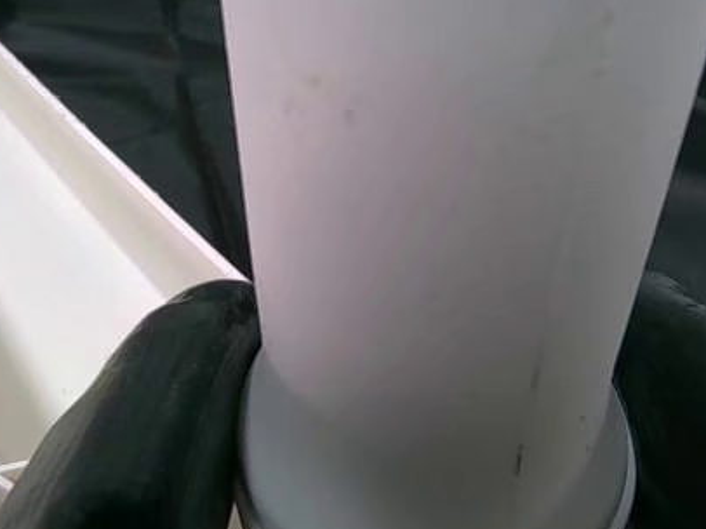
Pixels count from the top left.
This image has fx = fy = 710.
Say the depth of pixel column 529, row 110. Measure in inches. Roughly 2.1 in.
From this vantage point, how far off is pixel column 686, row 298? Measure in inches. It's roughly 2.9 in from the lens.
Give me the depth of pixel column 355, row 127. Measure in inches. About 2.1 in.
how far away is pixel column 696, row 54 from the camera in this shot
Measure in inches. 2.2 in or so.
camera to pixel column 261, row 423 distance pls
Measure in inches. 2.7 in from the camera.
